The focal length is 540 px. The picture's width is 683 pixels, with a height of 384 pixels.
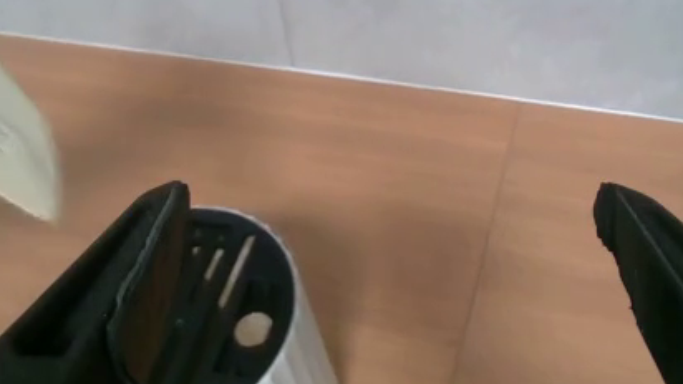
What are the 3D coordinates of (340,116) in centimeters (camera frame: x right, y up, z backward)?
(-0.1, 10.3, -74.0)

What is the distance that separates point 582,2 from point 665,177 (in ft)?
0.71

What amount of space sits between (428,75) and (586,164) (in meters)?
0.24

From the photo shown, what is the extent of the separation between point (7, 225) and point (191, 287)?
19.07 inches

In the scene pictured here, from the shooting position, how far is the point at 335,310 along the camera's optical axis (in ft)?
1.76

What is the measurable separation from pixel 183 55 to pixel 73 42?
0.747 ft

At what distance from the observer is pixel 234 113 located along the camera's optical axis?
78.2 centimetres

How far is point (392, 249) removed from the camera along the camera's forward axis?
58.2 centimetres

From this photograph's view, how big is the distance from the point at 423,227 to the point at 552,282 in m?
0.15

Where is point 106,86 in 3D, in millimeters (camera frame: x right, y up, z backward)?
(-372, 167, -869)

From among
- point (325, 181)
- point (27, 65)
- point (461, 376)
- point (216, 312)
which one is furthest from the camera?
point (27, 65)

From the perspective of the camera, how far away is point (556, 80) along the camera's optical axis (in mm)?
676

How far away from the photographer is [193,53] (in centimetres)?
87.4

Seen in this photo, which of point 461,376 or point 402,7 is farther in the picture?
point 402,7

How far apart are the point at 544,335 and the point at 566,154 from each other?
244mm

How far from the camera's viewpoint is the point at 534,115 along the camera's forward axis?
0.68 metres

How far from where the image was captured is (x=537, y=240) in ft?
1.87

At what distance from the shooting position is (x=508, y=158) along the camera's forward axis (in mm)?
654

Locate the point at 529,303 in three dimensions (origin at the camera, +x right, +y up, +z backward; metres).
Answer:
(0.183, -0.109, -0.519)

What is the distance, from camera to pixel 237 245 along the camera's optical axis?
32.7 cm

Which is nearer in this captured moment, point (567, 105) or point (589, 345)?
point (589, 345)

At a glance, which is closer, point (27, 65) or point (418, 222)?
point (418, 222)

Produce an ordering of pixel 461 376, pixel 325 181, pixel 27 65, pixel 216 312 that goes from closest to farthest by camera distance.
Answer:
pixel 216 312, pixel 461 376, pixel 325 181, pixel 27 65
